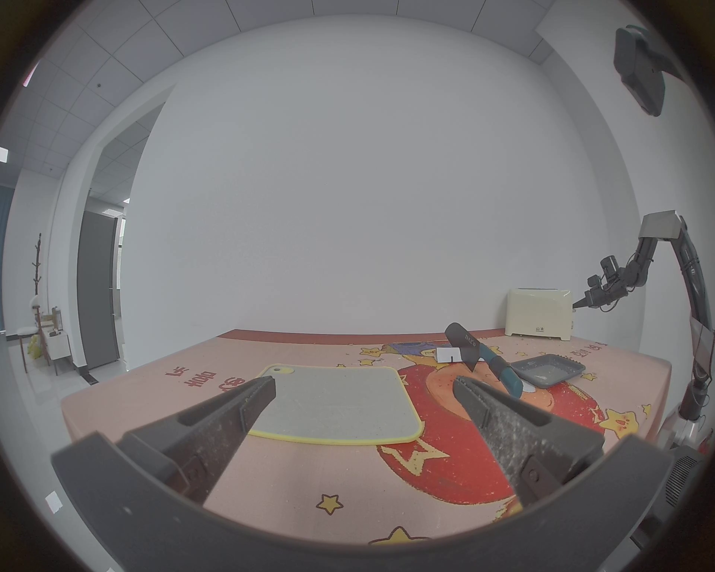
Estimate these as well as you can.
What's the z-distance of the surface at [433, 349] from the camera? 479 mm
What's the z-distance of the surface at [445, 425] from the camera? 193 mm
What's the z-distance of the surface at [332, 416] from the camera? 219 mm
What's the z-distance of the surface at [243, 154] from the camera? 601 mm
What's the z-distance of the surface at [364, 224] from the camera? 625 mm
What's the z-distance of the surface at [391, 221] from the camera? 626 mm
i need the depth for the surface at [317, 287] 630 mm
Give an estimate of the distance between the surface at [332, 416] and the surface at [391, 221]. 574 mm
